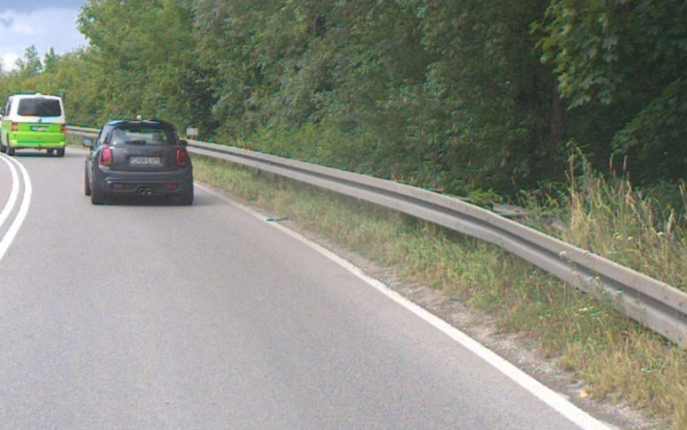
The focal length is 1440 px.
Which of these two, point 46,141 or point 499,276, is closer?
point 499,276

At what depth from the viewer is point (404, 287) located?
1314 cm

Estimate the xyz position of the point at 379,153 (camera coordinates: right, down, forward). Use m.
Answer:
(0.77, -1.26, 31.28)

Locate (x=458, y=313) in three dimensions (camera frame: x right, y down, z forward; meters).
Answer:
(0.87, 0.72, 11.27)

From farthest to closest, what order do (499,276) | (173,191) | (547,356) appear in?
(173,191)
(499,276)
(547,356)

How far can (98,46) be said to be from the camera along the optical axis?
5883 cm

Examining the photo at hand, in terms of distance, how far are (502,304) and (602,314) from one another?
2024 millimetres

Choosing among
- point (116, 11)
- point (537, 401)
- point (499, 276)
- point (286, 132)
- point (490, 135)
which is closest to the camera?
point (537, 401)

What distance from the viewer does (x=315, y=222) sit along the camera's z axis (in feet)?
64.7

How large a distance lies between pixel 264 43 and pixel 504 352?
1657 cm

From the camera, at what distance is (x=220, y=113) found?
45.0 meters

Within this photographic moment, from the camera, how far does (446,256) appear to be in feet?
46.5

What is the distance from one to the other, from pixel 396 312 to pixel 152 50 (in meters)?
40.2

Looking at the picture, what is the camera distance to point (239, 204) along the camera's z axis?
2537 centimetres

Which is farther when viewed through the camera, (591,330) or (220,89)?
(220,89)

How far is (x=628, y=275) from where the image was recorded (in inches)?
376

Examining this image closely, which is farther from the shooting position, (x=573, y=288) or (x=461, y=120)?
(x=461, y=120)

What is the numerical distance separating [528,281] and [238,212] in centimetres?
1196

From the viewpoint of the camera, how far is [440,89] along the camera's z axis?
21.4 meters

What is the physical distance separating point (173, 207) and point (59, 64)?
53194mm

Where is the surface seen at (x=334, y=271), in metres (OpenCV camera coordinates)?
(-0.10, 0.53, 14.60)

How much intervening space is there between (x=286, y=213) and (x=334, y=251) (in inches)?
208

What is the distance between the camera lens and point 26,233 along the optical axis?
18.5m
